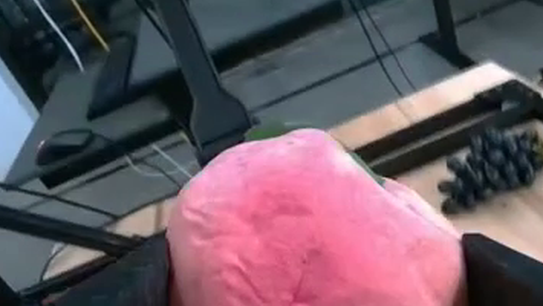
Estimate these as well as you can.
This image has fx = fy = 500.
1. How far does the camera sit from the point at x=433, y=124?
Approx. 68.2 centimeters.
2. camera to the point at x=438, y=242 distance pls
Approx. 9.7 centimeters.
3. Who is nearer to the camera, the point at x=305, y=91 or the point at x=74, y=259?
The point at x=74, y=259.
